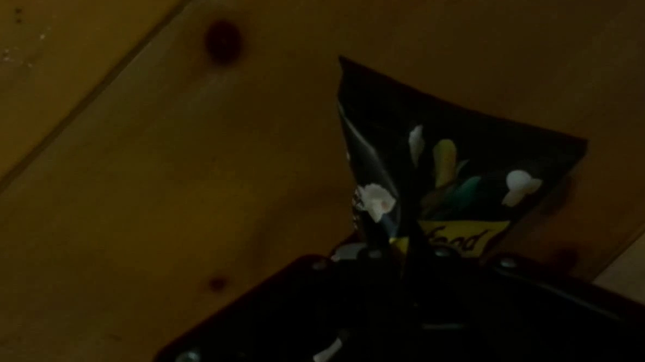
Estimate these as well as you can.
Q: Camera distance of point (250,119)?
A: 18.9 cm.
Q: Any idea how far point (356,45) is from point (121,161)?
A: 12.1 cm.
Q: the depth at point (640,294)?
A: 27.4 cm.
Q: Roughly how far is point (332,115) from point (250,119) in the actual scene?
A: 4.0 cm.
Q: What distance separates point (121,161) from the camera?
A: 17.8 cm.
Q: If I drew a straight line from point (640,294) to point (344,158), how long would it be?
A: 23.1 cm.
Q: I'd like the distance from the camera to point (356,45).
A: 19.1 cm.
